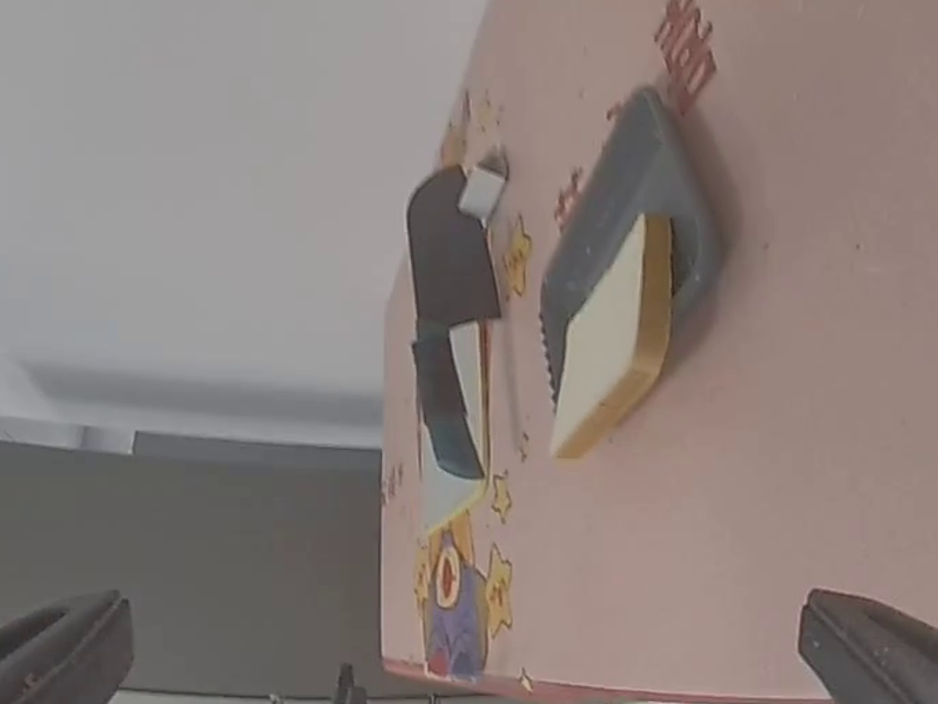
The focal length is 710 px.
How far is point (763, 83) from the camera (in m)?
0.246
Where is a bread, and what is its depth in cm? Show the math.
Location: (617, 337)
Edge pixels: (599, 442), (639, 216)
Apparent size = sqrt((639 - 599)^2 + (442 - 216)^2) = 230 px
Real size ≈ 10.5 cm
Distance = focal length * real size / apparent size = 710 * 10.5 / 230 = 32.4 cm
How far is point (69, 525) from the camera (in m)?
1.223
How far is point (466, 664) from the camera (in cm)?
53.4
